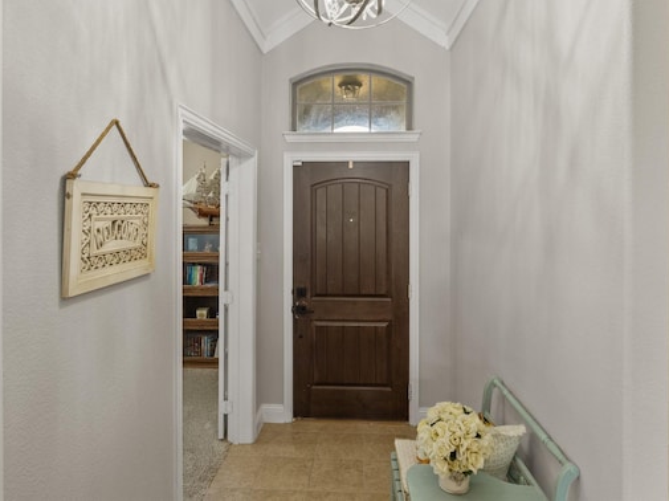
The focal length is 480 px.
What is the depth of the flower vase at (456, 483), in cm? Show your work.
Edge pixels: (438, 484), (469, 485)
True span: about 10.6 cm
Span in pixels = sqrt((469 - 438)^2 + (485 - 484)^2) = 31 px
Depth = focal length * true span / span in pixels = 480 * 10.6 / 31 = 164.1 cm
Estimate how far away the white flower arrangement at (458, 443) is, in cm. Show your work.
Edge pixels: (416, 438), (491, 438)
True span: about 25.4 cm
Span in pixels = 491 - 416 = 75 px
Depth = focal length * true span / span in pixels = 480 * 25.4 / 75 = 162.6 cm
